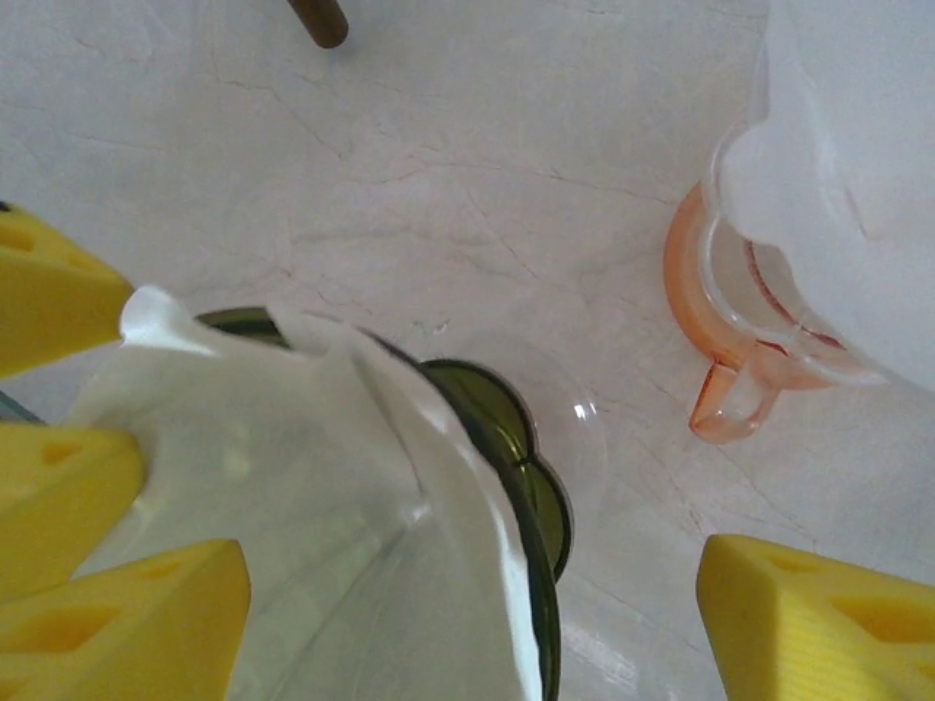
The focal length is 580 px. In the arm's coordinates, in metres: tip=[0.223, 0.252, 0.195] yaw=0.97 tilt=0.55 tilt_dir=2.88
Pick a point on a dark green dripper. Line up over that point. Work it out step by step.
Dark green dripper: at (528, 438)
Going straight down, the gripper lands at: (520, 490)
Offset right in the image ~ 0.002 m
Offset up in the image ~ 0.015 m
Image right, in the arm's axes = (cos(yaw), sin(yaw)) = (cos(0.97), sin(0.97)) = (0.565, 0.825)
Image up, in the arm's axes = (-sin(yaw), cos(yaw)) = (-0.825, 0.565)
Move = offset right * image right + offset up * image up = 0.002 * (0.565, 0.825) + 0.015 * (-0.825, 0.565) = (-0.011, 0.010) m
Goal = tip + move = (0.223, 0.252) + (-0.011, 0.010) = (0.212, 0.262) m
Distance to move = sqrt((-0.011)**2 + 0.010**2) = 0.015 m
Lined up before moving (within 0.02 m)? 0.015 < 0.02, so yes
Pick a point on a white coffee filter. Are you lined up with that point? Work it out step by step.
White coffee filter: at (292, 482)
Going straight down, the gripper lands at: (520, 490)
Offset right in the image ~ -0.044 m
Offset up in the image ~ 0.010 m
Image right, in the arm's axes = (cos(yaw), sin(yaw)) = (cos(0.97), sin(0.97)) = (0.565, 0.825)
Image up, in the arm's axes = (-sin(yaw), cos(yaw)) = (-0.825, 0.565)
Move = offset right * image right + offset up * image up = -0.044 * (0.565, 0.825) + 0.010 * (-0.825, 0.565) = (-0.033, -0.031) m
Goal = tip + move = (0.223, 0.252) + (-0.033, -0.031) = (0.190, 0.221) m
Distance to move = sqrt((-0.033)**2 + (-0.031)**2) = 0.045 m
Lined up (within 0.02 m)? 0.045 >= 0.02, so no
